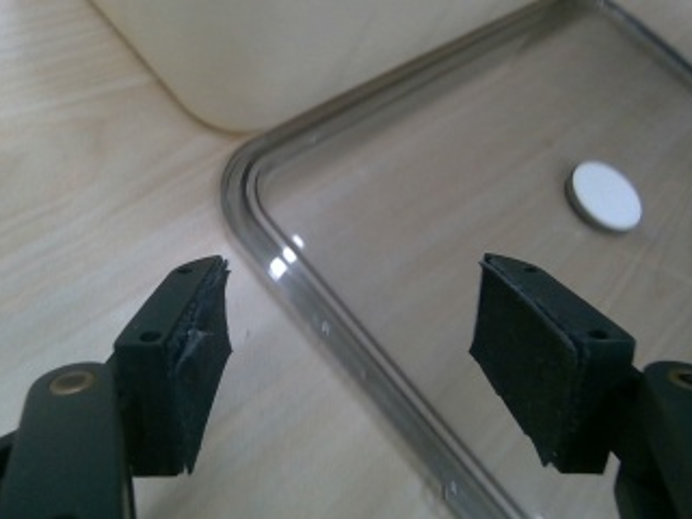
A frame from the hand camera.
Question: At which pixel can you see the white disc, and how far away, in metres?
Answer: 604,195, 0.221 m

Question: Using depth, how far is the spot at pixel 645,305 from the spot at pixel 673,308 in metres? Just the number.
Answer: 0.015

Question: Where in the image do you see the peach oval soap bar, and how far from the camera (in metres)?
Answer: no peach oval soap bar visible

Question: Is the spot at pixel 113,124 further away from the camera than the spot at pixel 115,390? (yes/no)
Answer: yes

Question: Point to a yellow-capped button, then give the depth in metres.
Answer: not visible

